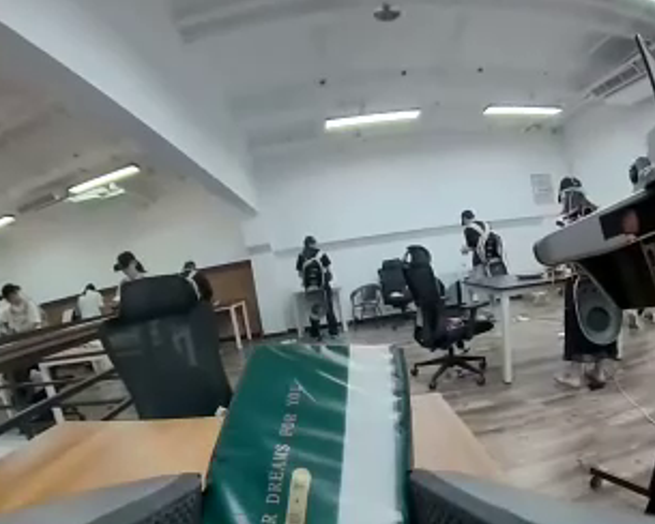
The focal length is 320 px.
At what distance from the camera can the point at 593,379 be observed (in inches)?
79.39

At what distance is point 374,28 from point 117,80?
2879mm

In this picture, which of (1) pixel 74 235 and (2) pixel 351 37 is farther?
(1) pixel 74 235

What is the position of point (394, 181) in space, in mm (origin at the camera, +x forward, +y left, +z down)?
(5599, -1142, -1398)

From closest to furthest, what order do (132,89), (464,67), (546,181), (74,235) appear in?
(132,89) → (464,67) → (74,235) → (546,181)

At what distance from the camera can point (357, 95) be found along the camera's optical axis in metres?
4.66

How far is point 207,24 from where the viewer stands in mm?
2684

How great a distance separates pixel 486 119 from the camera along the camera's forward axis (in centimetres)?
542.2

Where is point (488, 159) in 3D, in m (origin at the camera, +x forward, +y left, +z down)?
(5.660, -2.918, -1.914)

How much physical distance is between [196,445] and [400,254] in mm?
5350

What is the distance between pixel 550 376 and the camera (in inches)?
91.71

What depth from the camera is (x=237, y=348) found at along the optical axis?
16.261ft

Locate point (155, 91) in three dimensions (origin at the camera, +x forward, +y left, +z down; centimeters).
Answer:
(210.1, 120.9, -128.0)

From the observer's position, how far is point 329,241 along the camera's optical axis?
556.1cm

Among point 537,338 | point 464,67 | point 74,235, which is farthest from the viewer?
point 74,235

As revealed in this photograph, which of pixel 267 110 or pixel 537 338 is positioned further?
pixel 267 110

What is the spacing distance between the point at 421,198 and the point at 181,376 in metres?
5.20

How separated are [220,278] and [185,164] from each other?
3201mm

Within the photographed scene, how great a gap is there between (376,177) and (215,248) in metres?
3.03

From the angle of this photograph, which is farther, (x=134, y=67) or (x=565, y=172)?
(x=565, y=172)

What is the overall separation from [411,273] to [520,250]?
4.14m

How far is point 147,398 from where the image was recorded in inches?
42.00

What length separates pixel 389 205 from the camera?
18.374 ft
